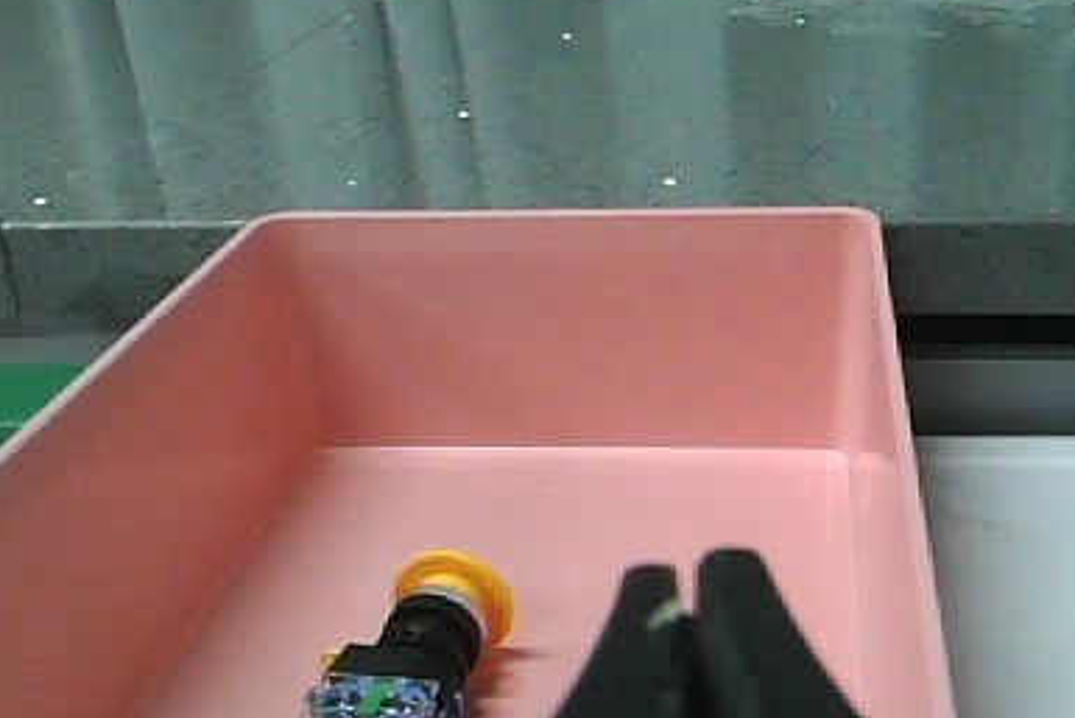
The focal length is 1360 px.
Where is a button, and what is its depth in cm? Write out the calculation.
Pixel: (411, 671)
Edges: (327, 658), (464, 713)
Apparent size = sqrt((464 - 327)^2 + (713 - 658)^2) = 148 px
Physical size: about 4.1 cm
Distance = focal length * physical size / apparent size = 1360 * 4.1 / 148 = 37.7 cm
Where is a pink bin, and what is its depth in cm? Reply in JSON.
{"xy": [638, 247], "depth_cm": 50.7}
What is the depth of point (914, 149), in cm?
59.3
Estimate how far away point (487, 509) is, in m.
0.50
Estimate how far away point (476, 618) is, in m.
0.41
